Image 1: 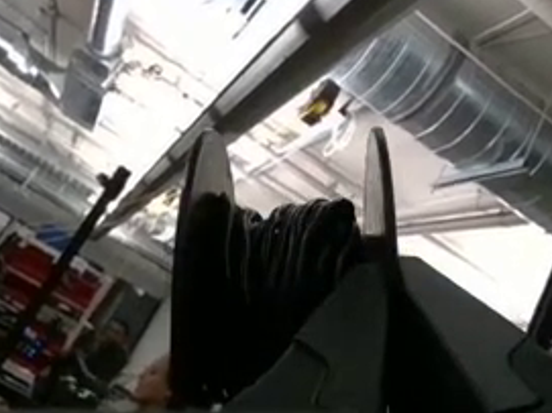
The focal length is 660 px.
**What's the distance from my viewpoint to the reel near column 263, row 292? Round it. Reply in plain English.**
Somewhere near 12 centimeters.

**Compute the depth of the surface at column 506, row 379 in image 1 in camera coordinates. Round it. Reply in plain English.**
It's about 6 centimeters away.

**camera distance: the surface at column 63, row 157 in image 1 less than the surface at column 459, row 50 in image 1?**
No.

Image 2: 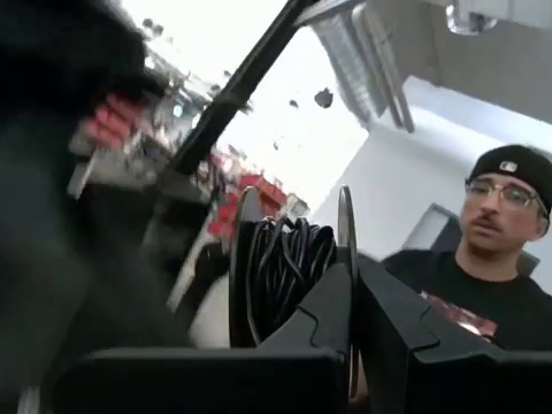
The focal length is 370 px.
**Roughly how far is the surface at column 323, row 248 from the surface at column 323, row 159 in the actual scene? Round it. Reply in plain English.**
About 412 centimeters apart.

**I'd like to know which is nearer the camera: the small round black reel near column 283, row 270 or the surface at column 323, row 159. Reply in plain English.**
The closer one is the small round black reel near column 283, row 270.

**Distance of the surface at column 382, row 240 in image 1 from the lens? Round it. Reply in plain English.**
I'd estimate 11 centimeters.

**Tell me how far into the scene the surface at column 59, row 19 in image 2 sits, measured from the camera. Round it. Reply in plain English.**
The camera is 12 centimeters from the surface at column 59, row 19 in image 2.

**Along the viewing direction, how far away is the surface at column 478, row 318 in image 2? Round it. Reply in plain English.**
About 64 centimeters.

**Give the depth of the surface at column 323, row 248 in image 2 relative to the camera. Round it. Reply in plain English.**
Roughly 12 centimeters from the viewpoint.

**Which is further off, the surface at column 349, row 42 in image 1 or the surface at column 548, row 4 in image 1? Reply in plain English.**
I think the surface at column 548, row 4 in image 1.

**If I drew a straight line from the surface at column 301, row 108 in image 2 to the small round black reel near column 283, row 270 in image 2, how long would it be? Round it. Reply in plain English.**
It comes to 443 centimeters.

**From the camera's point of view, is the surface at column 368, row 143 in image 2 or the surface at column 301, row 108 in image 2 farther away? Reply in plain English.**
Farther: the surface at column 301, row 108 in image 2

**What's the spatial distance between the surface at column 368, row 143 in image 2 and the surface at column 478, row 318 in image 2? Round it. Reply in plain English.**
approx 325 centimeters

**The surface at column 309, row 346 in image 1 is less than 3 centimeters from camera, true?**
No.

